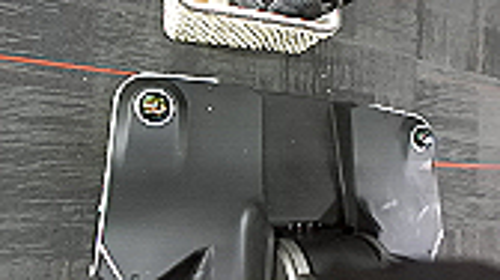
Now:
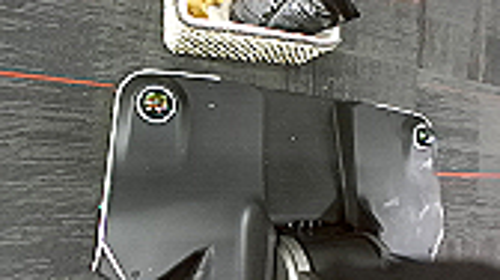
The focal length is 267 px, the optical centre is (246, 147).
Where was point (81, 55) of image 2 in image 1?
[81, 40]
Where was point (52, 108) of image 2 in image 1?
[52, 93]
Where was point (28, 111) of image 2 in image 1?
[29, 96]
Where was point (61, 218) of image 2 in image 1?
[60, 204]
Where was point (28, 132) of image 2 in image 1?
[28, 117]
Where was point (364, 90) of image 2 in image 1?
[364, 81]
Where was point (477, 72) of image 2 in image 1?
[476, 64]
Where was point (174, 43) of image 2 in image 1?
[173, 28]
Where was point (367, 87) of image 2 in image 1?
[367, 78]
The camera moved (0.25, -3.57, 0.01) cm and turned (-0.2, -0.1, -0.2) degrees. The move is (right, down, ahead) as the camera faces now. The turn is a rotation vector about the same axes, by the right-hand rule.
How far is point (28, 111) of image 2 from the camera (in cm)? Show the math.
Same point in image 1: (29, 96)
Lens distortion: small
Corrected for the turn = (29, 96) rotated by (0.2, 0.1, 0.2) degrees = (30, 94)
Disparity in y = 94 - 111 = -17 px
Pixels from centre = 94 - 147 = -53 px
Depth = (focal length * move down - pixels from centre * move ahead) / disparity = (267 * (-3.57) - (-53) * 0.01) / (-17) = (-953.19 - (-0.53)) / (-17) = -952.66 / (-17) = 56.0 cm
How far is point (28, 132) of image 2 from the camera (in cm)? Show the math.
Same point in image 1: (28, 117)
Lens distortion: small
Corrected for the turn = (28, 117) rotated by (0.2, 0.1, 0.2) degrees = (29, 115)
Disparity in y = 115 - 132 = -17 px
Pixels from centre = 115 - 147 = -32 px
Depth = (focal length * move down - pixels from centre * move ahead) / disparity = (267 * (-3.57) - (-32) * 0.01) / (-17) = (-953.19 - (-0.32)) / (-17) = -952.87 / (-17) = 56.1 cm
